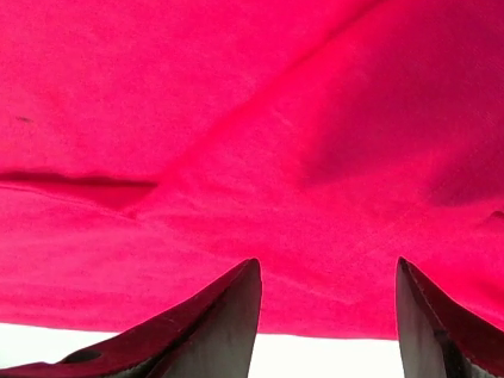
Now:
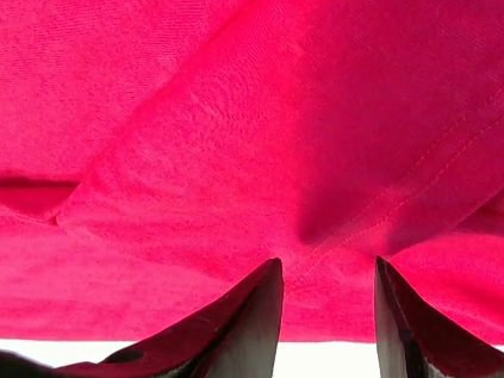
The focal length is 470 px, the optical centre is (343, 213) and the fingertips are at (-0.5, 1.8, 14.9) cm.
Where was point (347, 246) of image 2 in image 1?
[386, 247]
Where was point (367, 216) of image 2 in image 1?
[405, 220]
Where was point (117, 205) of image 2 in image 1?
[192, 202]
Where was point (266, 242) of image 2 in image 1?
[315, 239]
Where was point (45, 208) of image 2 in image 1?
[127, 203]
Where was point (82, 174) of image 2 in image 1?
[163, 175]
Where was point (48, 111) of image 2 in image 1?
[142, 121]
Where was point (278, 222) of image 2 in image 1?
[328, 221]
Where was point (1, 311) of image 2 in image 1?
[58, 302]
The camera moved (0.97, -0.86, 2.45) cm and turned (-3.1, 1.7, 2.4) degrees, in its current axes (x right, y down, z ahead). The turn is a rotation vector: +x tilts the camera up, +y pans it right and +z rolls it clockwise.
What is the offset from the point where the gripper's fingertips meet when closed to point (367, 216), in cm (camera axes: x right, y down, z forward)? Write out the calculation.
Same point in image 1: (405, 220)
Lens distortion: small
Without the rotation = (405, 220) rotated by (3.1, -1.7, -2.4) degrees = (391, 192)
Shift in x = 391 − 367 = 24 px
Pixels from centre = 391 − 343 = 48 px
Depth = (focal length × move right − pixels from centre × move ahead) / shift = (470 × 0.97 − 48 × 2.45) / 24 = (455.9 − 117.6) / 24 = 338.3 / 24 = 14.1 cm
Right of the camera = (x − centre x) × depth / focal length = (367 − 343) × 14.1 / 470 = 0.7 cm
Down from the camera = (y − centre y) × depth / focal length = (216 − 213) × 14.1 / 470 = 0.1 cm
From the fingertips = (right, down, depth) − fingertips = (0.7, 0.1, 14.1) − (-0.5, 1.8, 14.9) = (1.2, -1.7, -0.8) cm
Between the fingers? maybe
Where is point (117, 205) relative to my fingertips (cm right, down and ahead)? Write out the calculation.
Same point in image 1: (192, 202)
Lens distortion: small
Without the rotation = (192, 202) rotated by (3.1, -1.7, -2.4) degrees = (175, 183)
Shift in x = 175 − 117 = 58 px
Pixels from centre = 175 − 343 = -168 px
Depth = (focal length × move right − pixels from centre × move ahead) / shift = (470 × 0.97 − (-168) × 2.45) / 58 = (455.9 − (-411.6)) / 58 = 867.5 / 58 = 15.0 cm
Right of the camera = (x − centre x) × depth / focal length = (117 − 343) × 15.0 / 470 = -7.2 cm
Down from the camera = (y − centre y) × depth / focal length = (205 − 213) × 15.0 / 470 = -0.3 cm
From the fingertips = (right, down, depth) − fingertips = (-7.2, -0.3, 15.0) − (-0.5, 1.8, 14.9) = (-6.7, -2.1, 0.1) cm
Between the fingers? no
